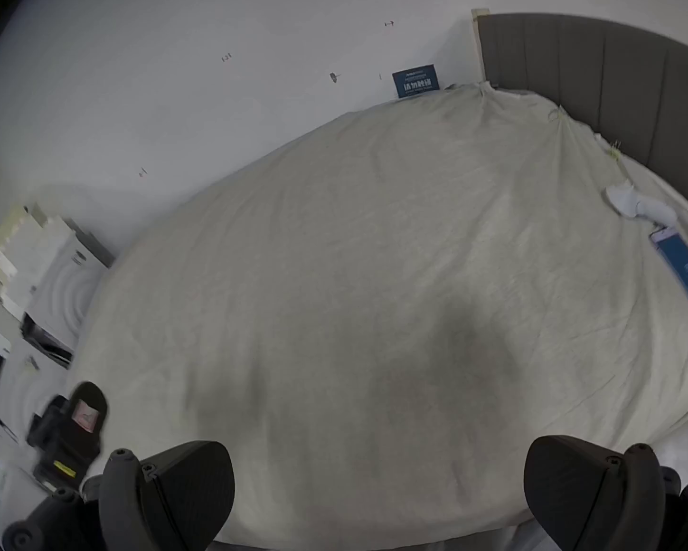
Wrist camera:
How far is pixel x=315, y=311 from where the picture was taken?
That's 37.1 cm.

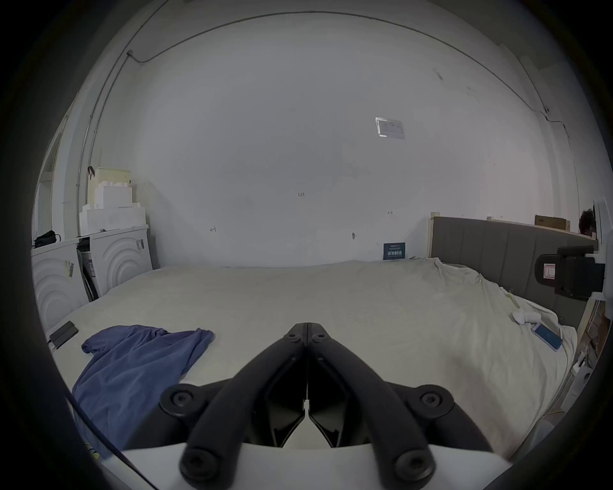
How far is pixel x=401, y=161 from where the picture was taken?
That's 108.1 cm.

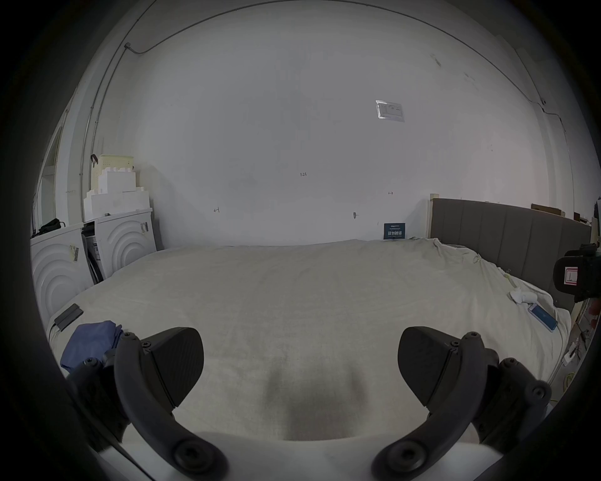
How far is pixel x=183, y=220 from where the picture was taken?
That's 120.7 cm.

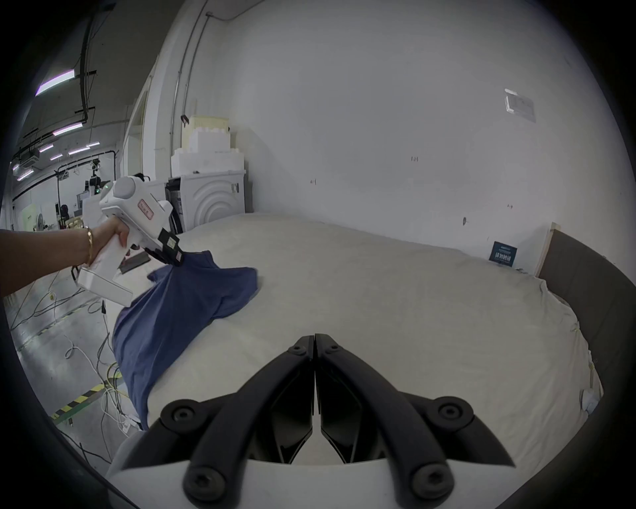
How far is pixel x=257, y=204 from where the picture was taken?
That's 154.0 cm.

